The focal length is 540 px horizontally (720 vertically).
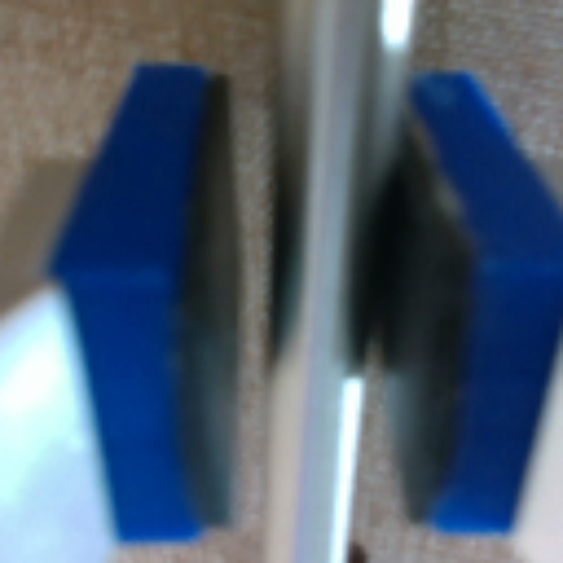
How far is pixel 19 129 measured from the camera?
0.383 ft

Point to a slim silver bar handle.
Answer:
(340,266)
